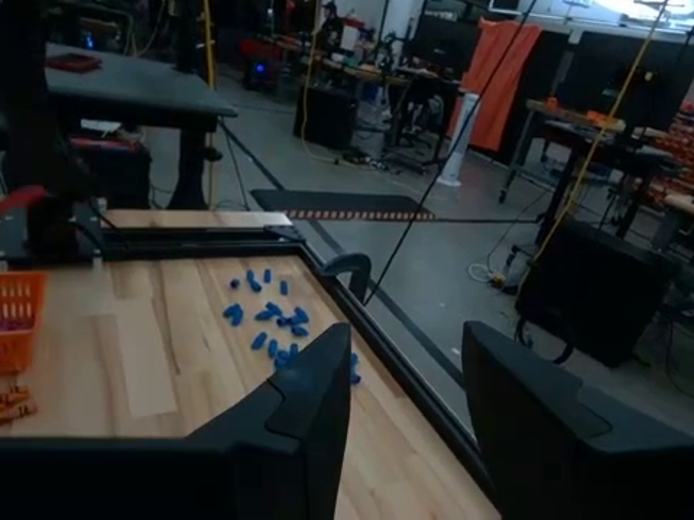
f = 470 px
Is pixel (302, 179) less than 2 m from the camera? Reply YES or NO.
NO.
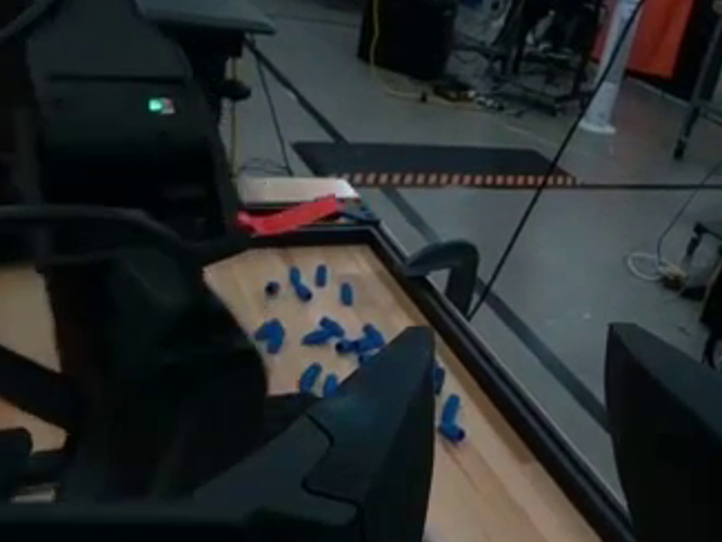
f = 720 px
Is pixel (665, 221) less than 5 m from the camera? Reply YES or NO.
YES.
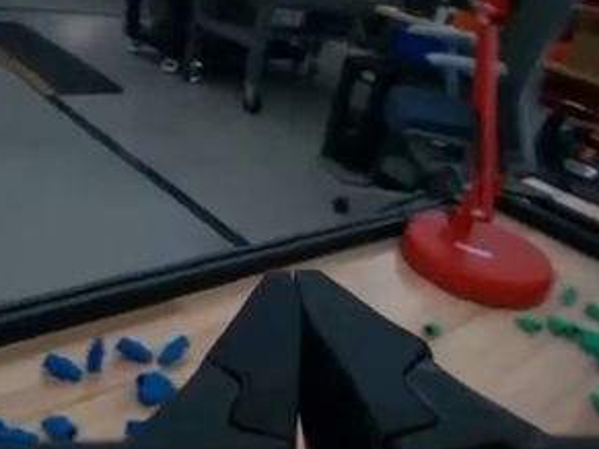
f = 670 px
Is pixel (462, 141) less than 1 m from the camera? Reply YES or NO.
NO.
